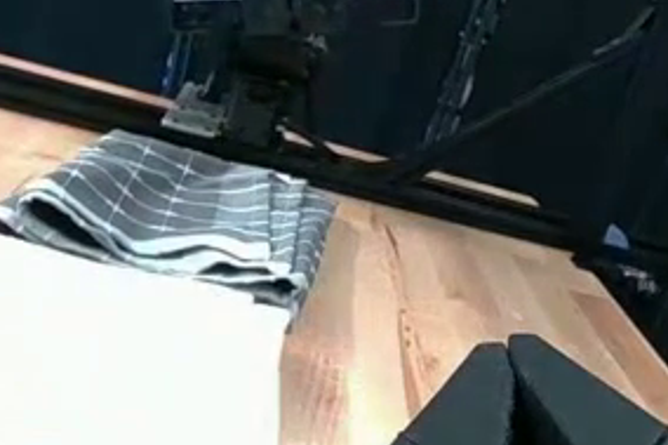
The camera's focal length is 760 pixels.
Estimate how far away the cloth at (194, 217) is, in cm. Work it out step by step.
Actual size ≈ 18.6 cm
Edge pixels: (43, 179), (321, 250)
Size in pixels = sqrt((321 - 43)^2 + (250 - 179)^2) = 287 px
Distance = focal length * actual size / size in pixels = 760 * 18.6 / 287 = 49.3 cm
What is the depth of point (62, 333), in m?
0.356
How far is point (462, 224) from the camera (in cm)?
77.0
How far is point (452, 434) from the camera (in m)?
0.073
